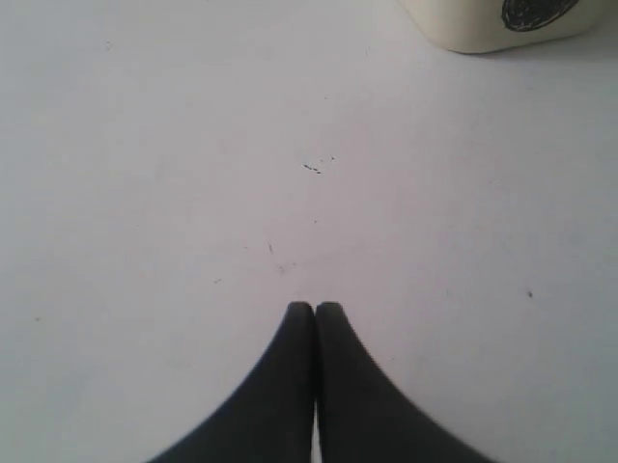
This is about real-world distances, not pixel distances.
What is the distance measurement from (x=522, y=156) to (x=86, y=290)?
0.274m

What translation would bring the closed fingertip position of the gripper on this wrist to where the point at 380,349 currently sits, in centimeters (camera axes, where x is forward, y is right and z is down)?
(10.3, 3.3, 3.3)

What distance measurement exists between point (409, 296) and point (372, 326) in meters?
0.026

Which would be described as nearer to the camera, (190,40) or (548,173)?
(548,173)

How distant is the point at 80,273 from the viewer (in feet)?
0.857

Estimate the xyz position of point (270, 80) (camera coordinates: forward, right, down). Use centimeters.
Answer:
(38.6, -3.0, -10.5)

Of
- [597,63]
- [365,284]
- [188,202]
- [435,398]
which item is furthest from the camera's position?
[597,63]

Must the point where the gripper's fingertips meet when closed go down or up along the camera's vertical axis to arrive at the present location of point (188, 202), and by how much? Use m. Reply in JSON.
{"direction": "up", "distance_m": 0.037}

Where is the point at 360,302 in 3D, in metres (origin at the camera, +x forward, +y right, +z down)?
(0.241, 0.027, 0.047)

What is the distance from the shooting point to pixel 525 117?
13.34 inches

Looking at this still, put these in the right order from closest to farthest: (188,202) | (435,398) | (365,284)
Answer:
(435,398) < (365,284) < (188,202)

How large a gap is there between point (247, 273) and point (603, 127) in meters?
0.260

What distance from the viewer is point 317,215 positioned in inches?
11.12

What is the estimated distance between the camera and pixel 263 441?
0.063 m

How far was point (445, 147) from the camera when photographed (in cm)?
32.0

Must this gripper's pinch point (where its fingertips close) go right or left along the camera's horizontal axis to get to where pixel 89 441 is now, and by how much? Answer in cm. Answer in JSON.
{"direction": "left", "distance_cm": 9.3}

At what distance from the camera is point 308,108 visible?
1.172ft

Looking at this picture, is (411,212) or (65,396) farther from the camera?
(411,212)

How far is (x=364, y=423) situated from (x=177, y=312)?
0.190 metres

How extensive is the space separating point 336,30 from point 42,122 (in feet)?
0.843

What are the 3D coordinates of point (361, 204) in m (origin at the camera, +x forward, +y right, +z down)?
(0.287, 0.033, -0.003)

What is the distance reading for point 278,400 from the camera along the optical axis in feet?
0.244

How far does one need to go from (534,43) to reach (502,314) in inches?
10.55

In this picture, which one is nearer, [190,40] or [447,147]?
[447,147]

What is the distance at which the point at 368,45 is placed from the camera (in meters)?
0.415

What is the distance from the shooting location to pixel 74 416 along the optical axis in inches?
8.22

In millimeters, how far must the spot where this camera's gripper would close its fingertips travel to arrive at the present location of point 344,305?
123
